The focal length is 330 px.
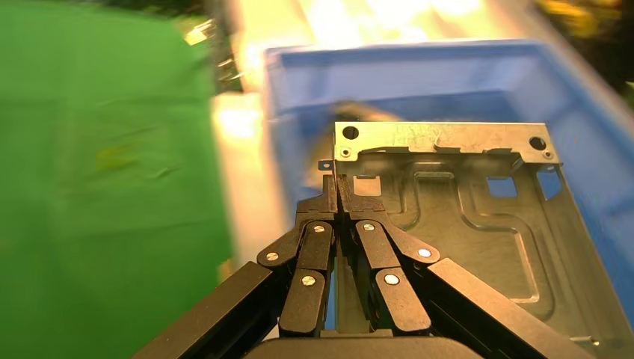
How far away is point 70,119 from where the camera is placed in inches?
21.21

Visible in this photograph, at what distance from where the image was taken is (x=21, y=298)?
1.308ft

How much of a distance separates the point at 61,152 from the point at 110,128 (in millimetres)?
81

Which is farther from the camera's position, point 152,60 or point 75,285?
point 152,60

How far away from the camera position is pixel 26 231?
17.13 inches

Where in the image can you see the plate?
(463, 203)

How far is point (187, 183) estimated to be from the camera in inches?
21.59

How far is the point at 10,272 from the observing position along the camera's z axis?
407 mm

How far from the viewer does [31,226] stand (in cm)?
44.1

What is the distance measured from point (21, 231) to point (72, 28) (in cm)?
43.2

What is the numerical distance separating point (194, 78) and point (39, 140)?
28.8cm

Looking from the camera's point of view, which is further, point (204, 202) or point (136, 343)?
point (204, 202)

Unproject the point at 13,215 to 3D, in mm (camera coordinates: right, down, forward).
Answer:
(-416, 44, 439)

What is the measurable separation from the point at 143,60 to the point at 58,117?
0.654 ft

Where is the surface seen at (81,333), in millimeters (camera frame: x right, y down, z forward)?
(-295, 187, 400)

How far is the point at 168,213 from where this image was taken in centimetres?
51.3

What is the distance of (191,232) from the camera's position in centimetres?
50.9
